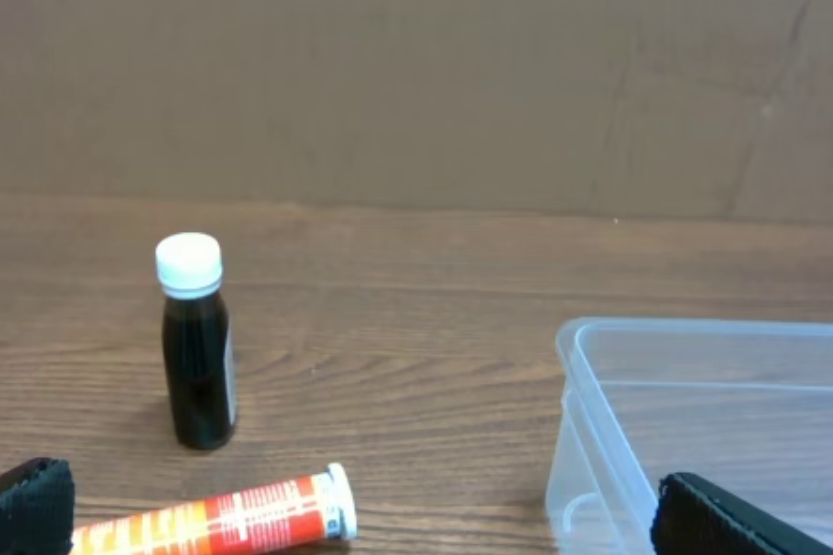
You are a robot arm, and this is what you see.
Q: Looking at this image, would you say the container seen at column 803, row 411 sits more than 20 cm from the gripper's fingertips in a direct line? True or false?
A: True
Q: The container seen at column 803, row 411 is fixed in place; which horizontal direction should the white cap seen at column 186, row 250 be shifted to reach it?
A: Right
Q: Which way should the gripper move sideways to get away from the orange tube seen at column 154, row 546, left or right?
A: Right
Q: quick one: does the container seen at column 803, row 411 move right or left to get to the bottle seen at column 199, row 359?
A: Left
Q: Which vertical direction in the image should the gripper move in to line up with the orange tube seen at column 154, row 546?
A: Down
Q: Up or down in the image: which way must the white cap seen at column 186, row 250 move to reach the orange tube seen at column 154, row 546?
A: Down
